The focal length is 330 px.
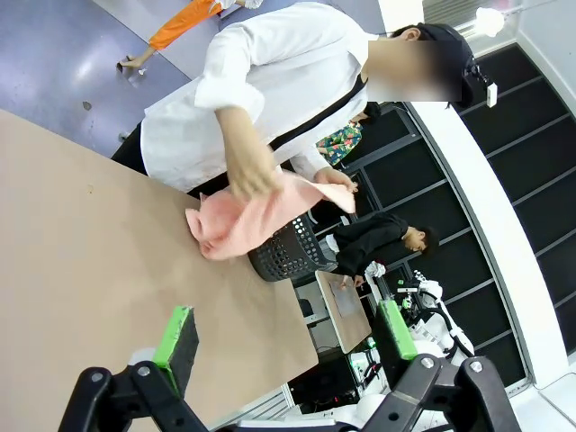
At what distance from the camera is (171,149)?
78.7cm

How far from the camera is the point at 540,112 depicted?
3.232m

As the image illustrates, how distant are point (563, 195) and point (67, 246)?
4614 mm

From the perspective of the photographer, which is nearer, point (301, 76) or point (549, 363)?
point (301, 76)

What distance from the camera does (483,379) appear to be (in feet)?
0.283

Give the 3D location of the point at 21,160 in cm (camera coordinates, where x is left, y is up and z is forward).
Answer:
(45.5, 10.4, 42.0)

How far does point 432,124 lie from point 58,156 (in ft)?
13.598

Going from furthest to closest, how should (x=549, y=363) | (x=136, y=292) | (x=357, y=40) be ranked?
(x=549, y=363)
(x=357, y=40)
(x=136, y=292)

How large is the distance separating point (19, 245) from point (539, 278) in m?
4.384

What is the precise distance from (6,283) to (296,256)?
82.7cm

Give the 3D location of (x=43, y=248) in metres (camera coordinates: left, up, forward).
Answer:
(0.385, -0.044, 0.416)

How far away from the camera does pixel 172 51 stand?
3.225m

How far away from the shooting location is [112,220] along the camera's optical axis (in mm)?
593

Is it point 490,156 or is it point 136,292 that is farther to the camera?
point 490,156

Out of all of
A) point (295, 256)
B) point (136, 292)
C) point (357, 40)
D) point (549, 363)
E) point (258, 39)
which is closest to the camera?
point (136, 292)

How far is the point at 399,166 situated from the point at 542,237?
2.063 meters

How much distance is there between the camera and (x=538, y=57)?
10.215 ft

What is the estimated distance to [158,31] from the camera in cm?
232.1

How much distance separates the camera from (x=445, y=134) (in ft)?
12.164

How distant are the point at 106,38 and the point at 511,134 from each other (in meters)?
4.630

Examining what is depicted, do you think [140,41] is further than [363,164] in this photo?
No

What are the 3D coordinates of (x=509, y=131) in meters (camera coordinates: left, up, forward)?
(-2.849, 1.145, 3.396)

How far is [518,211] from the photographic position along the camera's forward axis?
326.2 centimetres
